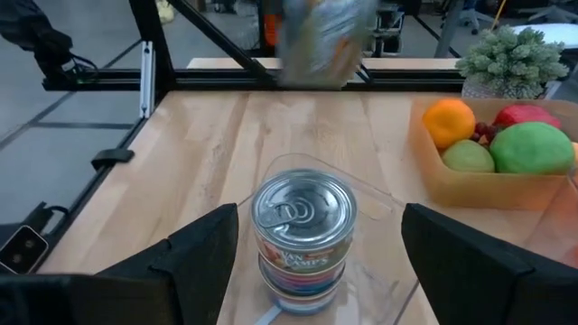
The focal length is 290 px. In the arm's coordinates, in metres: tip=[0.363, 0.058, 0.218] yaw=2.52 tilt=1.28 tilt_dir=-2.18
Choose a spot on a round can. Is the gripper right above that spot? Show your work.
Round can: at (303, 207)
Spot straight below the gripper: below the picture
Offset right in the picture ≈ -0.003 m
Offset up in the picture ≈ 0.081 m
Picture right, in the arm's axes = (cos(yaw), sin(yaw)) = (cos(2.52), sin(2.52)) = (-0.813, 0.582)
Picture up, in the arm's axes = (-sin(yaw), cos(yaw)) = (-0.582, -0.813)
Move = offset right · picture right + offset up · picture up = -0.003 · (-0.813, 0.582) + 0.081 · (-0.582, -0.813) = (-0.045, -0.068) m
Target = tip + move = (0.363, 0.058) + (-0.045, -0.068) = (0.318, -0.010) m
Distance to move = √((-0.045)² + (-0.068)²) = 0.082 m
Lined up (within 0.02 m)? 0.082 ≥ 0.02, so no
